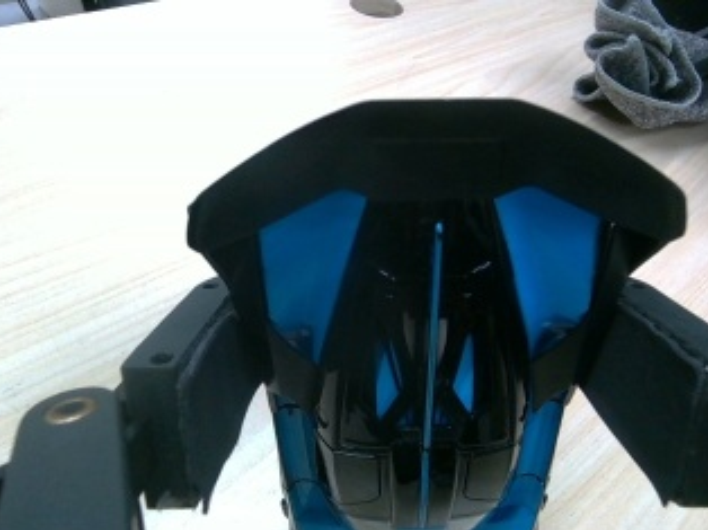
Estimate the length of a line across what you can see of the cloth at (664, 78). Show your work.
Real size ~ 6.7 cm
Edge pixels: (643, 128), (684, 33)
Apparent size = sqrt((684 - 643)**2 + (128 - 33)**2) = 103 px
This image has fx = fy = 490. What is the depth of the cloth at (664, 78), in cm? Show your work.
Depth = focal length * real size / apparent size = 490 * 6.7 / 103 = 31.9 cm
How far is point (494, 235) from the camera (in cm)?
7.2
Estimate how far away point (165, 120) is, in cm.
30.4
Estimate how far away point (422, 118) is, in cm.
6.1
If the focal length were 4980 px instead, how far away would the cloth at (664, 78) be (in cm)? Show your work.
Depth = focal length * real size / apparent size = 4980 * 6.7 / 103 = 323.9 cm
